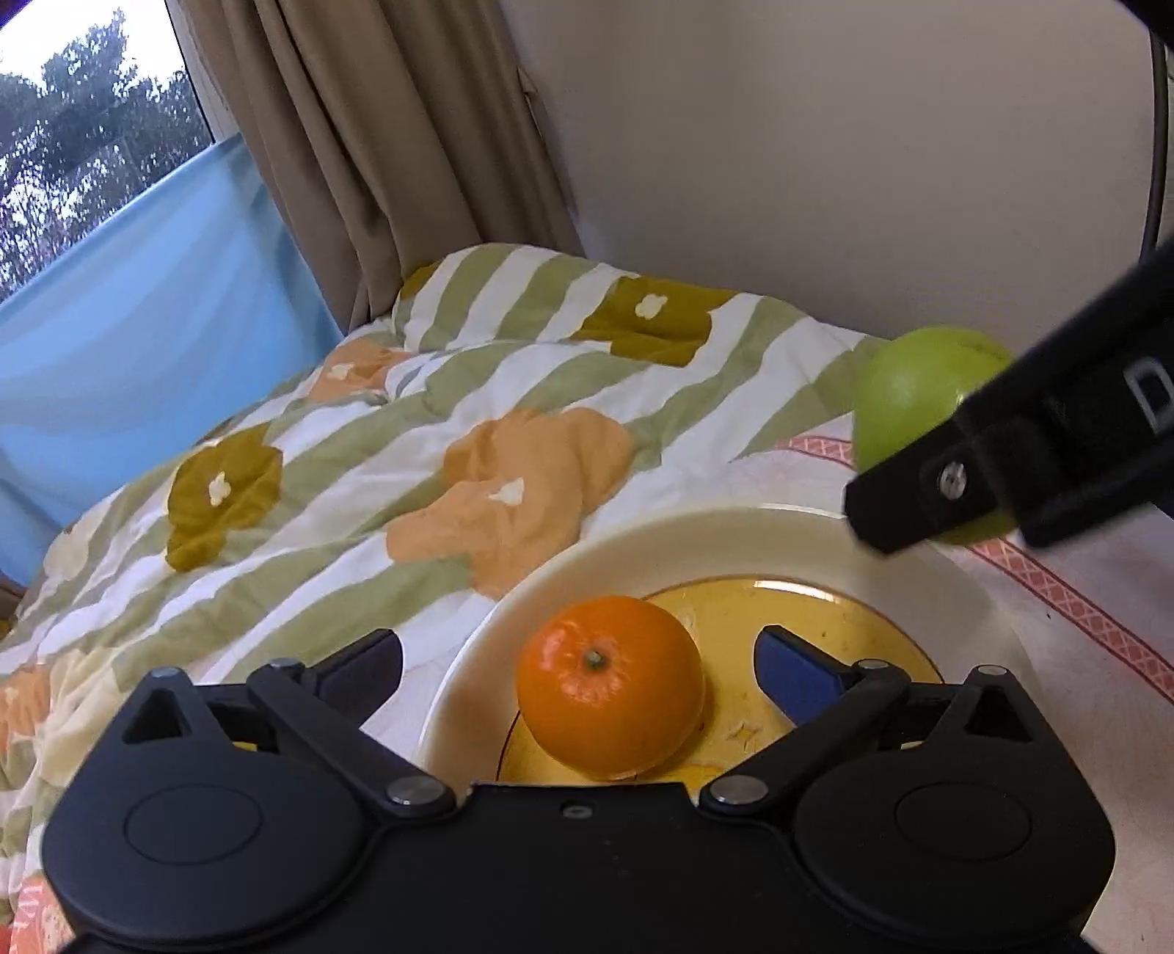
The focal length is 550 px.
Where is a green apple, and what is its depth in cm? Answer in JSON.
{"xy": [915, 382], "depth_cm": 9.8}
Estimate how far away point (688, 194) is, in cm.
91.9
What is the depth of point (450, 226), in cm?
102.9
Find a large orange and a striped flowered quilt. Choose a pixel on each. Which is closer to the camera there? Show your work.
Large orange: at (609, 680), depth ≈ 15.3 cm
Striped flowered quilt: at (532, 398), depth ≈ 66.0 cm
Comparison: 15.3 < 66.0
Answer: large orange
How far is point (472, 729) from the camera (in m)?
0.18
